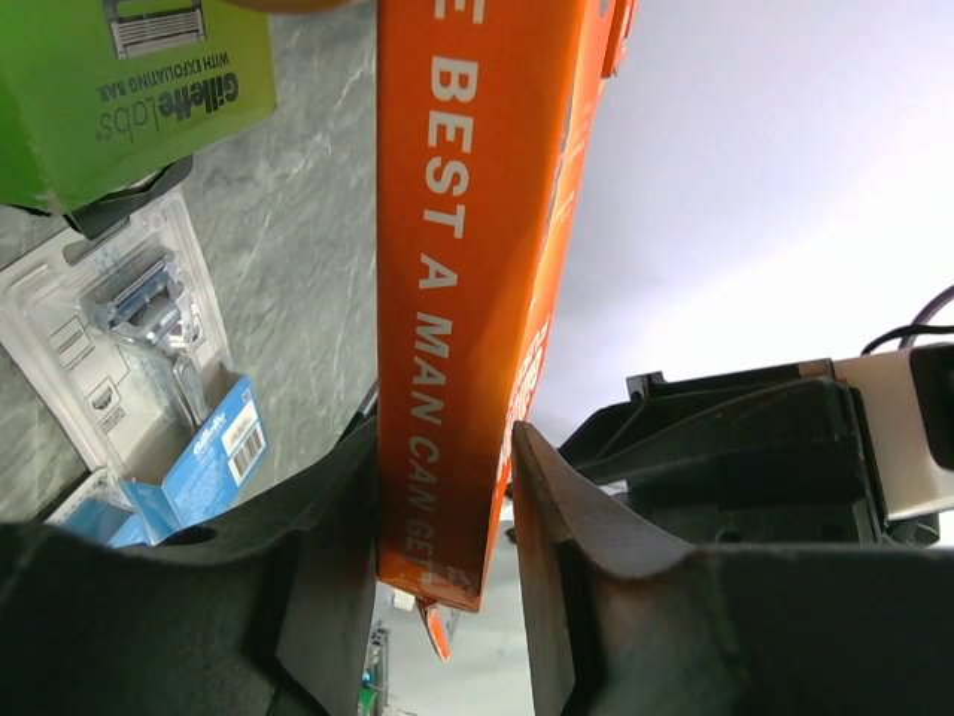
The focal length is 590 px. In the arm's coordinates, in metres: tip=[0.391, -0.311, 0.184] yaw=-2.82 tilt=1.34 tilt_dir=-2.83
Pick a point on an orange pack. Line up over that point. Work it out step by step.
Orange pack: at (488, 82)
Where the gripper would land: left of the image
Gap right in the image ≈ -0.003 m
Gap up in the image ≈ 0.090 m
Image right, in the arm's axes = (cos(yaw), sin(yaw)) = (cos(-2.82), sin(-2.82)) = (-0.949, -0.316)
Image up, in the arm's axes = (-sin(yaw), cos(yaw)) = (0.316, -0.949)
Move = gap right × image right + gap up × image up = -0.003 × (-0.949, -0.316) + 0.090 × (0.316, -0.949) = (0.031, -0.084) m
Goal = tip + move = (0.391, -0.311) + (0.031, -0.084) = (0.422, -0.395) m
Distance to move = √(0.031² + (-0.084)²) = 0.090 m
Lined up already (within 0.02 m)? 0.090 ≥ 0.02, so no
